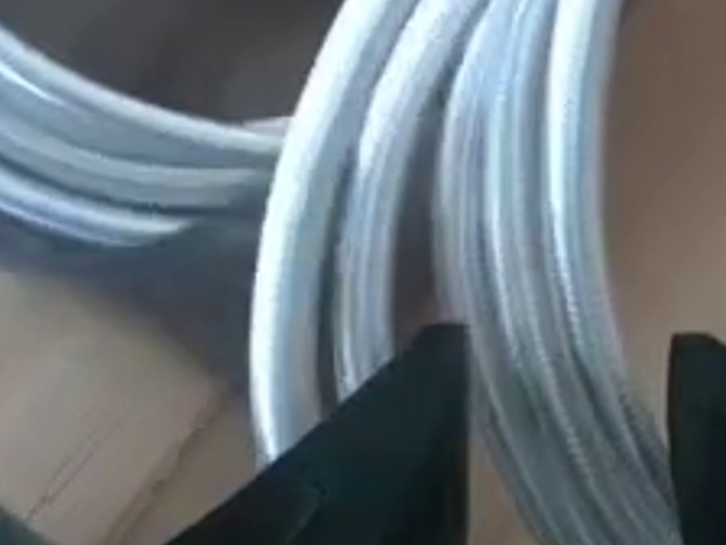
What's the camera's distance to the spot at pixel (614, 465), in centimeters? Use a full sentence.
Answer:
The camera is separated from the spot at pixel (614, 465) by 10.5 centimeters.
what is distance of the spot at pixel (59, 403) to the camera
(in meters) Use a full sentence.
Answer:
The spot at pixel (59, 403) has a depth from the camera of 0.191 meters.
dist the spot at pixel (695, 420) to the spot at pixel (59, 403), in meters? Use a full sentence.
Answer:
Taking depth into account, the spot at pixel (695, 420) and the spot at pixel (59, 403) are 0.129 meters apart.
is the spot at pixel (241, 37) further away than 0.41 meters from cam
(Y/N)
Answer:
N
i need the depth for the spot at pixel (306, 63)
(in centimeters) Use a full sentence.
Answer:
From the viewpoint of this photo, the spot at pixel (306, 63) is 21.0 centimeters away.
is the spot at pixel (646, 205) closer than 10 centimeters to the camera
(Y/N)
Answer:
N
